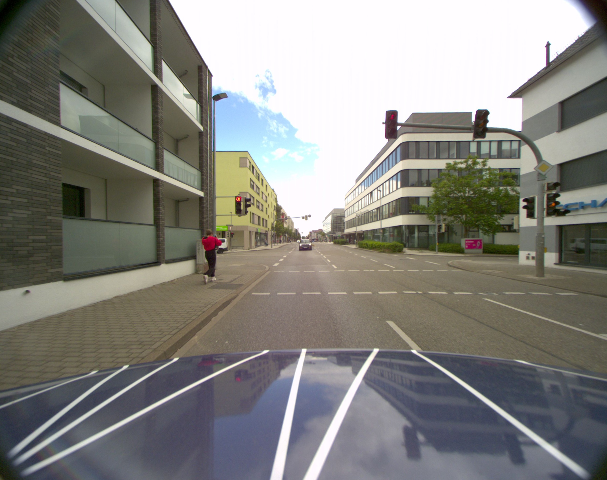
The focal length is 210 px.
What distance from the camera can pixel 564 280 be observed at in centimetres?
841

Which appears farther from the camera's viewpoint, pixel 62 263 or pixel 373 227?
pixel 373 227

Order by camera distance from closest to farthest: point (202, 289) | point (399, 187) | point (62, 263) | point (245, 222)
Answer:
point (62, 263)
point (202, 289)
point (399, 187)
point (245, 222)

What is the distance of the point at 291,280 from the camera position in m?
8.40

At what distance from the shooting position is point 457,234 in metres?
31.0

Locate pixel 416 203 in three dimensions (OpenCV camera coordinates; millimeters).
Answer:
(14923, -5250, 28505)

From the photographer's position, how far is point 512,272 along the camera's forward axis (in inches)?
416

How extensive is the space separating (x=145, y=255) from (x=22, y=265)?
2.88m

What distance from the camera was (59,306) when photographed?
403cm

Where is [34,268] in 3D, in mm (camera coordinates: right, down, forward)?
(-4607, 440, 3633)

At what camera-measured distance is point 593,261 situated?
947 cm

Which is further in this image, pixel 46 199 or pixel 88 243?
pixel 88 243

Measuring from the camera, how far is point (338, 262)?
598 inches

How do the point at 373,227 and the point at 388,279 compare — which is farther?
the point at 373,227

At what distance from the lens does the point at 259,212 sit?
43.7 meters

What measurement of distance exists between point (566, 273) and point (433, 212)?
1688 centimetres

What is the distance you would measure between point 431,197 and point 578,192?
66.2 feet

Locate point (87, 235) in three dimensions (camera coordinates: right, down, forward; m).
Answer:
(-4.69, -0.15, 4.61)

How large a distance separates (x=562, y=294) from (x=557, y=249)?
472 cm

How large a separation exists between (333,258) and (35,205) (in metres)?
16.4

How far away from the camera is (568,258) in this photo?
10.9m

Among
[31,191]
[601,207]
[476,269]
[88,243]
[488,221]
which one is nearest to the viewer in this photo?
[31,191]

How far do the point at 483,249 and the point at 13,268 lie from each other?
31.6 metres
